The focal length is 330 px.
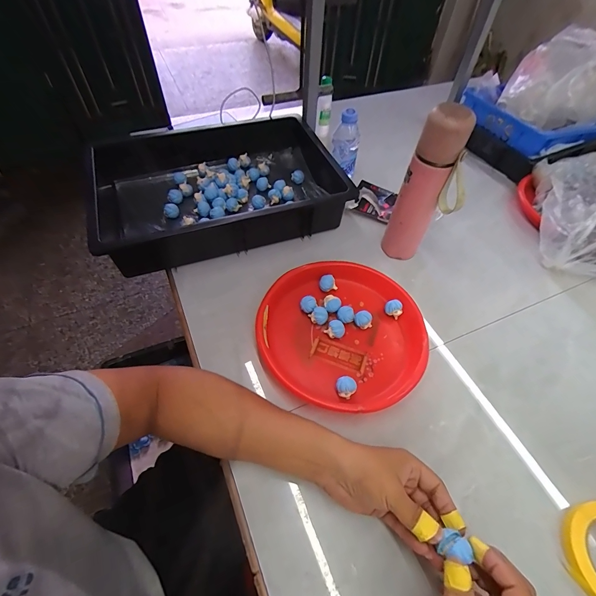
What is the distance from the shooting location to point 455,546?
309mm

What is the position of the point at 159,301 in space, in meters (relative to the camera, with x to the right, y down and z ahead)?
(-0.591, 0.016, 1.388)

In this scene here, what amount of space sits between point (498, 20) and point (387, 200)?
6.966 feet

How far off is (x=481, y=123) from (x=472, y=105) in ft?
0.167

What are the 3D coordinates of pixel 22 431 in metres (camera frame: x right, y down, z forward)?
(-0.215, 0.104, 0.254)

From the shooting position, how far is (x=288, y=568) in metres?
0.354

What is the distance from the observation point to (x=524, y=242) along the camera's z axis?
66.5cm

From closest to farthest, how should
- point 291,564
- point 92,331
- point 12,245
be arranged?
point 291,564 → point 92,331 → point 12,245

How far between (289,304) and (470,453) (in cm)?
32.3

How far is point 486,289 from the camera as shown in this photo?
58.8cm

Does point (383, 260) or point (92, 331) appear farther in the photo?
point (92, 331)

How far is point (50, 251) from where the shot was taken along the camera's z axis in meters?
1.561

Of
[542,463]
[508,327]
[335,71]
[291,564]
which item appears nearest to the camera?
[291,564]

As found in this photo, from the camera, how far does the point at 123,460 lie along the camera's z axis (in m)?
1.001

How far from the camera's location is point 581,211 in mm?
597

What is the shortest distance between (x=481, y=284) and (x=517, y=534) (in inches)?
14.96

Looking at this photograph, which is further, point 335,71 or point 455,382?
point 335,71

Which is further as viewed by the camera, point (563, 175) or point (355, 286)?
point (563, 175)

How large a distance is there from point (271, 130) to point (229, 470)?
0.679m

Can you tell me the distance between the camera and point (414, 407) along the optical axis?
0.453 metres

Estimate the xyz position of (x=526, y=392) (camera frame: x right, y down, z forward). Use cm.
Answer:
(33.5, 13.8, 47.8)

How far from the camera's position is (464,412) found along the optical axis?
0.452 meters

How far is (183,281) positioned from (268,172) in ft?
1.053
